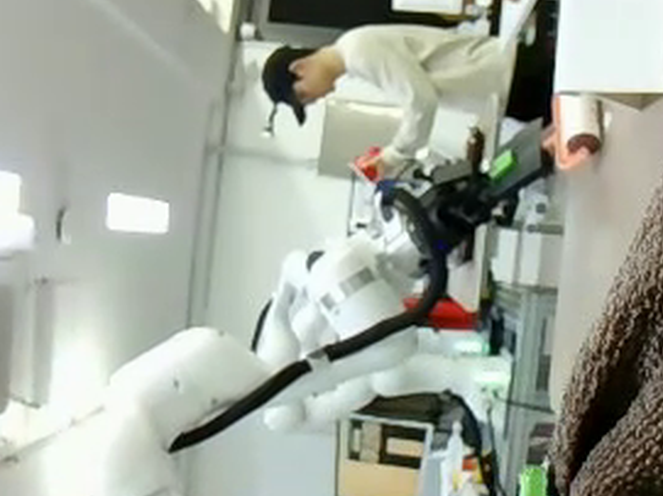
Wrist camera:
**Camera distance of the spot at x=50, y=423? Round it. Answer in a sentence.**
It's roughly 3.7 metres from the lens.

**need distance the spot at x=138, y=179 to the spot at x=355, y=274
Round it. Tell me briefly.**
Just about 3.7 metres.

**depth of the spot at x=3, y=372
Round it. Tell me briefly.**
About 3.2 metres.

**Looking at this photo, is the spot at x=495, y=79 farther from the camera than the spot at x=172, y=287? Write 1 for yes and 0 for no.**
0

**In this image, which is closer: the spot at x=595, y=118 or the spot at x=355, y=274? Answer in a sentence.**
That would be the spot at x=595, y=118.

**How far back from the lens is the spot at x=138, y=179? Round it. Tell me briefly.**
Estimated at 4.7 metres.

